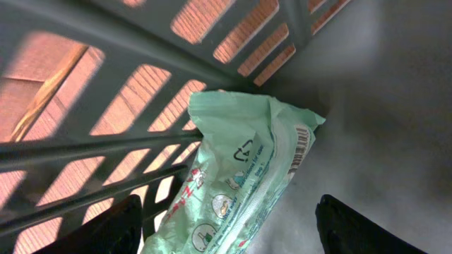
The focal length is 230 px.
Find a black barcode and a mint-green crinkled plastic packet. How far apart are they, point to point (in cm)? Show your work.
Black barcode: at (301, 148), depth ~ 11.5 cm
Mint-green crinkled plastic packet: at (256, 130), depth ~ 9.3 cm
Offset in the image plane ~ 2.7 cm
Depth offset = 11.5 - 9.3 = 2.2 cm
Straight-line distance = sqrt(offset in the image plane**2 + depth offset**2) = sqrt(2.7**2 + 2.2**2) = 3.5 cm
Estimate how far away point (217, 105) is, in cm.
9.1
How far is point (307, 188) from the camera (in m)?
0.140
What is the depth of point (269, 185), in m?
0.105
